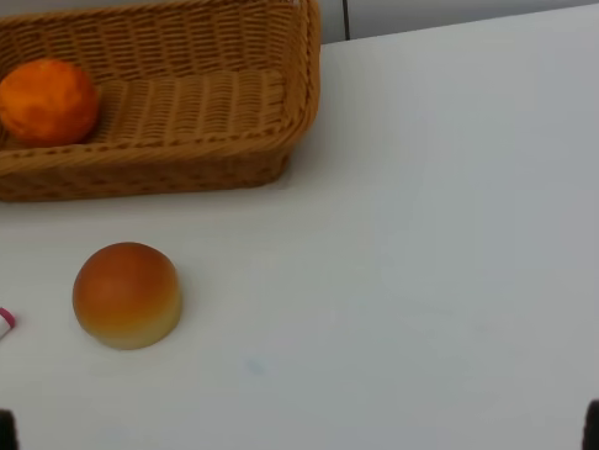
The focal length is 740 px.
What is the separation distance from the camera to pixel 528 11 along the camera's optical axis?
68.0cm

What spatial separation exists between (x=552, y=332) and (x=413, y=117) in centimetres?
21.5

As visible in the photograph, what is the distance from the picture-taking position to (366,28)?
0.683 m

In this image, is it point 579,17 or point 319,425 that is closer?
point 319,425

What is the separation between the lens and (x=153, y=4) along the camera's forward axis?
24.12 inches

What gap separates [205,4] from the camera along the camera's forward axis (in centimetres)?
61.1

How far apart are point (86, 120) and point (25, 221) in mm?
89

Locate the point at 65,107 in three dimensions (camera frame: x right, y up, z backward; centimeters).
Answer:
(-17.2, 8.6, -54.8)

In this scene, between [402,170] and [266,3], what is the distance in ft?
0.611

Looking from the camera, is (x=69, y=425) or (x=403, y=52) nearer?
(x=69, y=425)

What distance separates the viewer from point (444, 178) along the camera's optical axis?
528mm

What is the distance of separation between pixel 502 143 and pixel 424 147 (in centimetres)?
5.4

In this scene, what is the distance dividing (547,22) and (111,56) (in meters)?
0.368

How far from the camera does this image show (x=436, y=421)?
0.400 metres

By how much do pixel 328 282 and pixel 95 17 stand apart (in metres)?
0.313

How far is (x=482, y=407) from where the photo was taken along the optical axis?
0.402 m

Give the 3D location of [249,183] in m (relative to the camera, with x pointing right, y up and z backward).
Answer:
(-0.036, 0.030, -0.539)

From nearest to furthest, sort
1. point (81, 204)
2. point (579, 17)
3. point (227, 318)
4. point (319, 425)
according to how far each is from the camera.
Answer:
point (319, 425), point (227, 318), point (81, 204), point (579, 17)

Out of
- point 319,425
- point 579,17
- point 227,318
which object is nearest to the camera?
point 319,425

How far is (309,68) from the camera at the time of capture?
533 millimetres

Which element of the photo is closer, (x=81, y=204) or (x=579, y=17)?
(x=81, y=204)

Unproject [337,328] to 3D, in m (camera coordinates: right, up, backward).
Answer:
(0.023, -0.063, -0.449)

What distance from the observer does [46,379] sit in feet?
1.479
